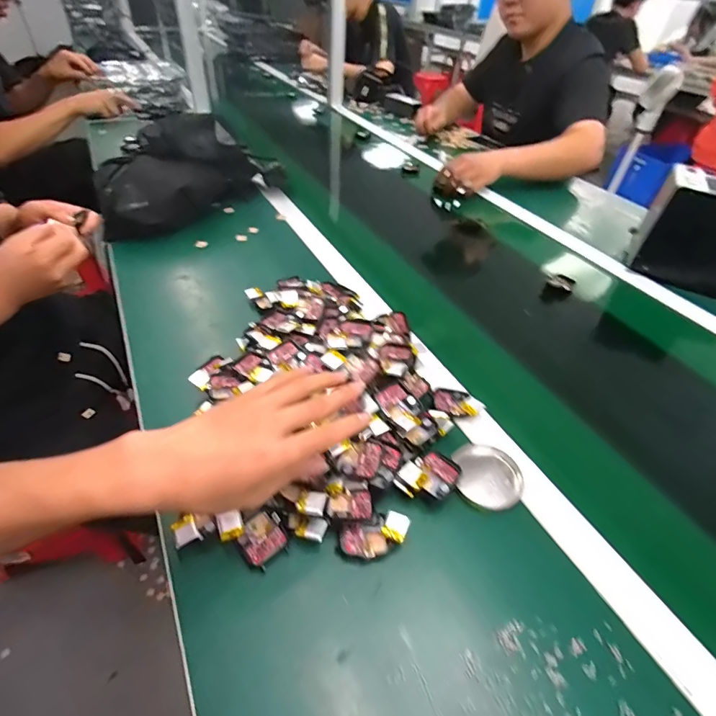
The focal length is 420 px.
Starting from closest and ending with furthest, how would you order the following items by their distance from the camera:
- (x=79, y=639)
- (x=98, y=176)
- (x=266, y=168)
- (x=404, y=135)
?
(x=98, y=176), (x=266, y=168), (x=79, y=639), (x=404, y=135)

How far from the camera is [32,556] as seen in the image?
2.942 ft

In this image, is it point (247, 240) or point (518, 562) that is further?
point (247, 240)

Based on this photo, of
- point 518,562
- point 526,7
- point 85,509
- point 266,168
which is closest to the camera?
point 85,509

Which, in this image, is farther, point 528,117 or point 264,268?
point 528,117

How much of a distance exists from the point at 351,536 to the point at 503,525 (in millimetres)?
132

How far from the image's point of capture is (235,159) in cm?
78.1

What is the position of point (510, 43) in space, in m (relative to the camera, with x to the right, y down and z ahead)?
(0.443, -0.914, 1.215)

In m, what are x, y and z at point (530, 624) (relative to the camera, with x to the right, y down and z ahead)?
(0.129, 0.199, 0.312)

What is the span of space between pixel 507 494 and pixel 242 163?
73.1 centimetres

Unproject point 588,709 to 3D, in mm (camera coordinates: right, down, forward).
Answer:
(153, 234, 278)

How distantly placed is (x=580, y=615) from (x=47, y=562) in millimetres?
1106

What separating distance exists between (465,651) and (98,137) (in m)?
1.43

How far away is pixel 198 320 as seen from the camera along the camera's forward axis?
21.78 inches

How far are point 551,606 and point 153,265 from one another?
0.69 m

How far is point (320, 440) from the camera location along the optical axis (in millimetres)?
305

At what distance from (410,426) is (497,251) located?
3.848 ft

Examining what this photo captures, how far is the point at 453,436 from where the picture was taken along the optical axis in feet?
1.40

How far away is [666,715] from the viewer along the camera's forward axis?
0.28 m

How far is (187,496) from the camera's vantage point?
278 millimetres

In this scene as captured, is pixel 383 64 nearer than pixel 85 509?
No

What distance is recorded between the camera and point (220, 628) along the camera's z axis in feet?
1.01

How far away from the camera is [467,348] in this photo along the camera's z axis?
21.72 inches
